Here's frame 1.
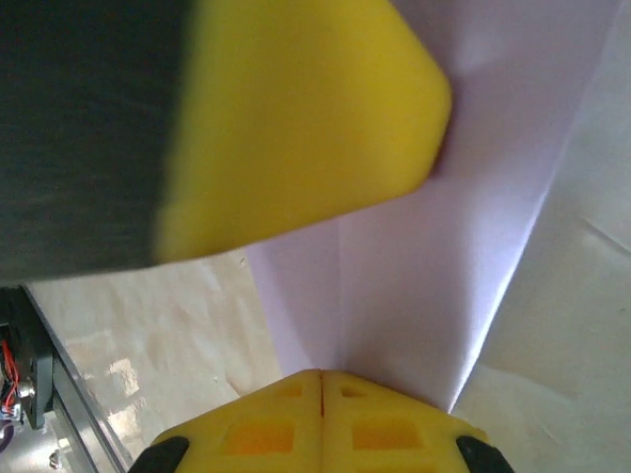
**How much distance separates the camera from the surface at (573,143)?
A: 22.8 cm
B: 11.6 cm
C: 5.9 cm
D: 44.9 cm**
C

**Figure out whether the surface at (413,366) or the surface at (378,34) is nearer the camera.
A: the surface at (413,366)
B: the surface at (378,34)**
B

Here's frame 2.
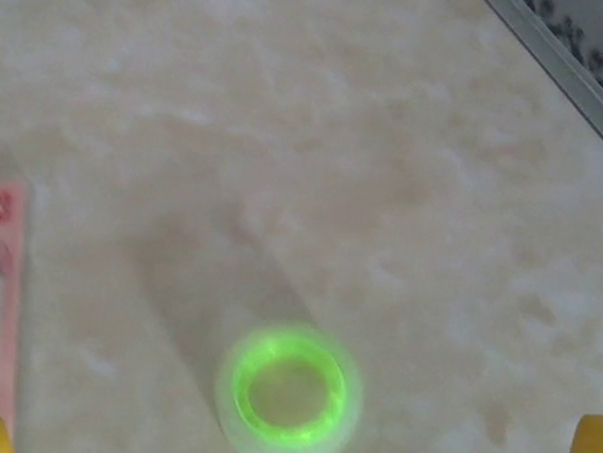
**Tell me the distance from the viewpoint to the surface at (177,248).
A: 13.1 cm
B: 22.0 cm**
B

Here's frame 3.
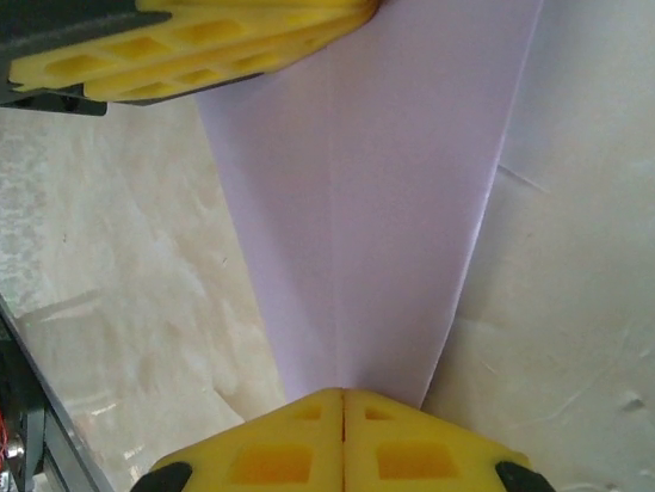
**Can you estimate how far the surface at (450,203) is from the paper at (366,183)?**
2.0 cm.

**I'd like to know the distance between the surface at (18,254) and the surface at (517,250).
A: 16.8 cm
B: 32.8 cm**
B

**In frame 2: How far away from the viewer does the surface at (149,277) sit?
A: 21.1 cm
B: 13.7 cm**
A

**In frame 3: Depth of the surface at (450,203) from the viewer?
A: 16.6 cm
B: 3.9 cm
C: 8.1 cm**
C

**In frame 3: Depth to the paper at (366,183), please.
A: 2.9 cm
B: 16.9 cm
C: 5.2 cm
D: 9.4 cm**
D

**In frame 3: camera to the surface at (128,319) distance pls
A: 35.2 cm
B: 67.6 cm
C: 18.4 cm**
C

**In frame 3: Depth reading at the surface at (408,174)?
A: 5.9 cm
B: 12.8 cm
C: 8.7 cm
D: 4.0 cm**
C

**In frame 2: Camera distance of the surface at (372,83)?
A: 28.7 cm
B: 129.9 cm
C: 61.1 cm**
A

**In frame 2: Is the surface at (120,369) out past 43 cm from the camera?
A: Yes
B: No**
B

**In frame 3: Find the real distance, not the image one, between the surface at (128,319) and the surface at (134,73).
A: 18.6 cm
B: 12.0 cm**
B

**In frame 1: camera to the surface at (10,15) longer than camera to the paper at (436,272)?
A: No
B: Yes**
A

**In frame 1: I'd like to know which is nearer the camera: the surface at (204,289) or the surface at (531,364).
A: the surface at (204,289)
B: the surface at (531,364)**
B

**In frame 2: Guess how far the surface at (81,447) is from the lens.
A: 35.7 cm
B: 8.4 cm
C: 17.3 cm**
C

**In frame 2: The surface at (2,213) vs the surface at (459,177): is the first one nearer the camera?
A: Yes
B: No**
A

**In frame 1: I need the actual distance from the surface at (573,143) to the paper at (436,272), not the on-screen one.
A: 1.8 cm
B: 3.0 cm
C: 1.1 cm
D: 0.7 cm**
B

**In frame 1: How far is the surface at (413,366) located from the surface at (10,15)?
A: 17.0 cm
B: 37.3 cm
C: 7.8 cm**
C

